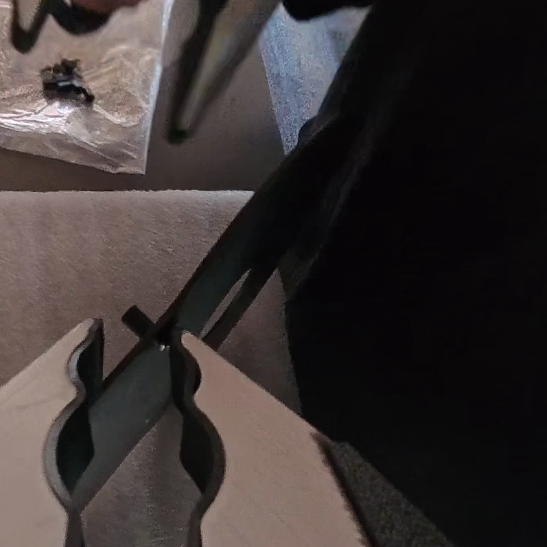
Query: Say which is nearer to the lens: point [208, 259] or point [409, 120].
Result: Pretty sure it's point [208, 259].
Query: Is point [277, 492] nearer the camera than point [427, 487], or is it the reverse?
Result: The closer one is point [277, 492].
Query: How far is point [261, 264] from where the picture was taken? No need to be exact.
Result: That's 0.19 meters.
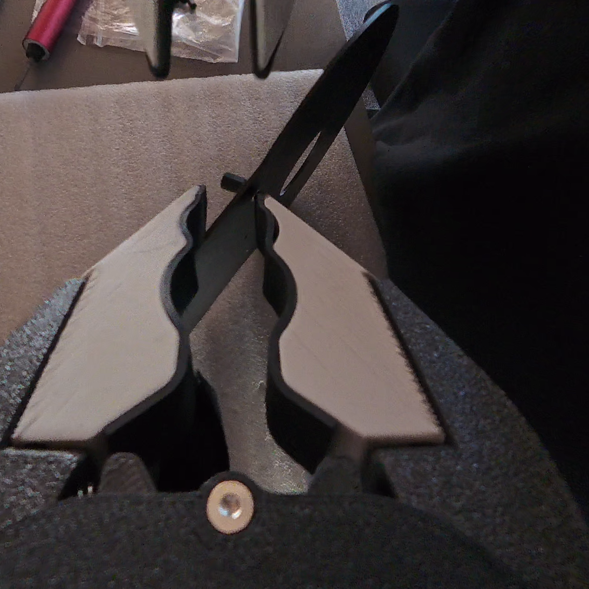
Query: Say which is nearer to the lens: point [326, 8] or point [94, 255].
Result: Pretty sure it's point [94, 255].
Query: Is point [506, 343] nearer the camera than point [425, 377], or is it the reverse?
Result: The closer one is point [425, 377].
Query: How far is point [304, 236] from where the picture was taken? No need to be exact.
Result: That's 0.11 meters.
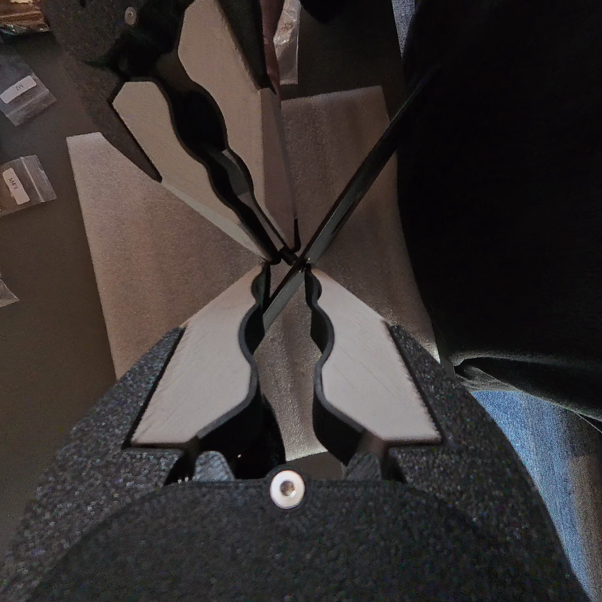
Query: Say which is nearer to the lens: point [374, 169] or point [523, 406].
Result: Pretty sure it's point [374, 169].
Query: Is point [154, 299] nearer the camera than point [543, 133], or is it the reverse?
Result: The closer one is point [543, 133].
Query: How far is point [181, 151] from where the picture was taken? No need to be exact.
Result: That's 0.13 meters.
